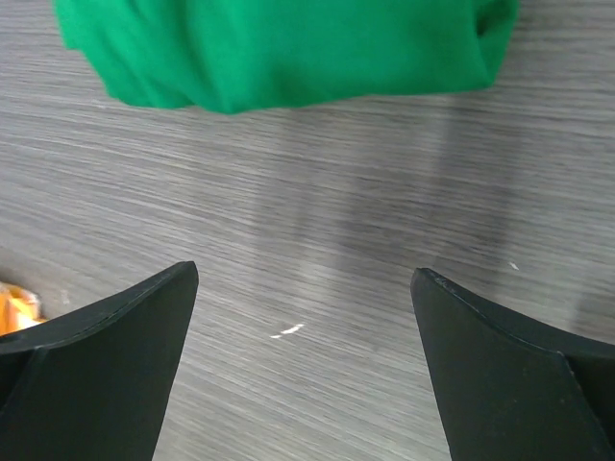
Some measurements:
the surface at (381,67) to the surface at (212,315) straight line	16 centimeters
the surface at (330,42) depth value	13 centimeters
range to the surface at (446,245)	16 centimeters
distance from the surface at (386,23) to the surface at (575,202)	9 centimeters
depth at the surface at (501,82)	14 centimeters
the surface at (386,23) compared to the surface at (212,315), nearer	The surface at (386,23)
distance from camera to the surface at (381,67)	13 centimeters
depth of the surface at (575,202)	13 centimeters
